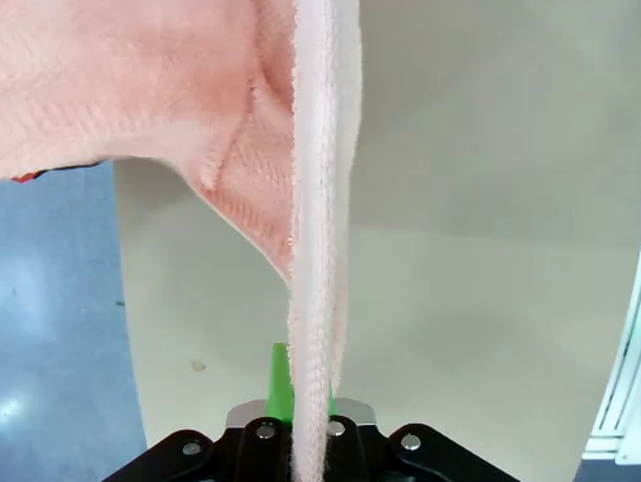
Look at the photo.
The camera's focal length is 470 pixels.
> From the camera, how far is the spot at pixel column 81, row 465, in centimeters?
200.4 centimeters
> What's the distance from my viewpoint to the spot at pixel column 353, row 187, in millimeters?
471 millimeters
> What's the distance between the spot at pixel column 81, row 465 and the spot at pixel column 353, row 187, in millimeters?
2318 millimeters
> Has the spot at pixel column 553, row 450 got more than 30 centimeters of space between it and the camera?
Yes
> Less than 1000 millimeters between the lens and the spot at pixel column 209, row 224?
Yes
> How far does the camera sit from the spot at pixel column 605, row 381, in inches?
18.0 inches
